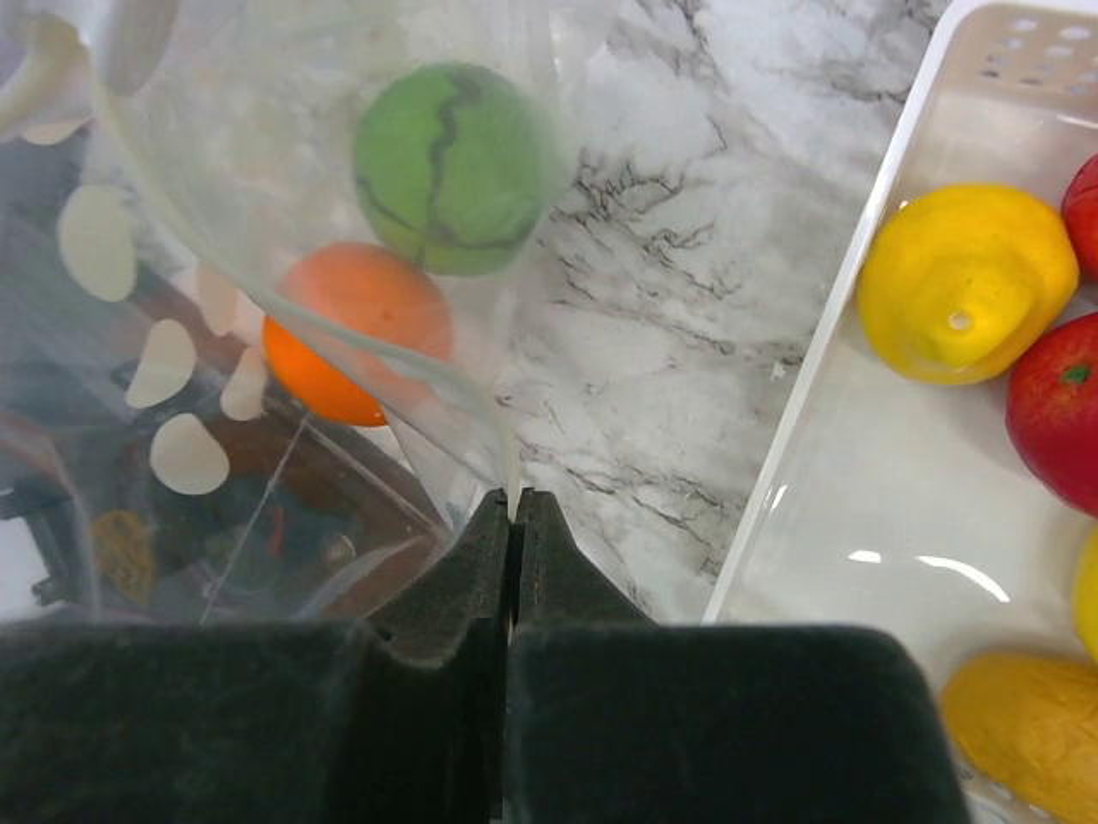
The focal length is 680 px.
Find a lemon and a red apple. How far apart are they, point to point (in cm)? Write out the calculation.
Lemon: at (970, 270), depth ≈ 21.8 cm
Red apple: at (1054, 381), depth ≈ 23.3 cm
Difference in the image plane ≈ 5.3 cm
Depth difference = 23.3 - 21.8 = 1.5 cm
Straight-line distance = √(difference in the image plane² + depth difference²) = √(5.3² + 1.5²) = 5.5 cm
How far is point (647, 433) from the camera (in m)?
0.36
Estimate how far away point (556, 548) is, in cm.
10.5
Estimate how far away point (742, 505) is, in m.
0.35
